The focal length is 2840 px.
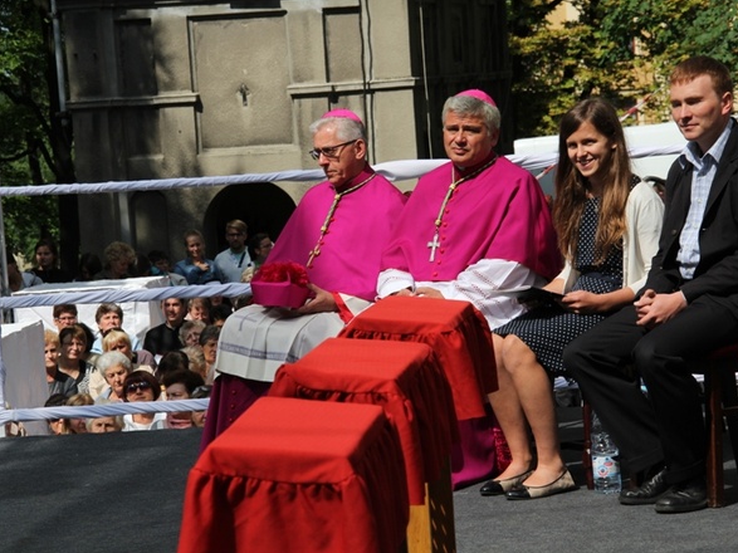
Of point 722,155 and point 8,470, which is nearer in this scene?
point 722,155

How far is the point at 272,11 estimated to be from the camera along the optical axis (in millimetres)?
44307

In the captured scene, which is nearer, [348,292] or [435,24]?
[348,292]

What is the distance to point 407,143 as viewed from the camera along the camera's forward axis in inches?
1760

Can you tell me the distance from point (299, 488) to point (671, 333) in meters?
4.44

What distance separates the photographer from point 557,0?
5041 cm

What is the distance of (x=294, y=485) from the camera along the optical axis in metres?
4.96

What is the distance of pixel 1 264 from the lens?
26380 millimetres

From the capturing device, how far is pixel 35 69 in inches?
1976

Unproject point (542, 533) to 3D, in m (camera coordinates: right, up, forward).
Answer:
(0.56, -0.83, 9.13)

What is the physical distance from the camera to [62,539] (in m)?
9.83

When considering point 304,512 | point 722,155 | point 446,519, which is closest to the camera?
point 304,512

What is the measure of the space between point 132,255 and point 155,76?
61.8 ft

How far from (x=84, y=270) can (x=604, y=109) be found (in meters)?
18.0

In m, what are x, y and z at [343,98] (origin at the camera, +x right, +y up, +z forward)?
(-0.40, 2.81, 44.84)

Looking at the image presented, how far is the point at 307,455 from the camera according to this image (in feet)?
16.2

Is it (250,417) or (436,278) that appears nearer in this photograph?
(250,417)

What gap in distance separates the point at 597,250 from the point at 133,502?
6.53ft

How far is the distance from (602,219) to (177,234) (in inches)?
1418

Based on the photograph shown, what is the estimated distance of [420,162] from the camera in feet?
42.9

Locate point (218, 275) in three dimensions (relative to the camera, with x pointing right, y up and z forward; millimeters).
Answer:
(-1373, 6, 25860)

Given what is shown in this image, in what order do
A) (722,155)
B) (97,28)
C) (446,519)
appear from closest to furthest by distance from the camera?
(446,519), (722,155), (97,28)

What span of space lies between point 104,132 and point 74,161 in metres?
1.49
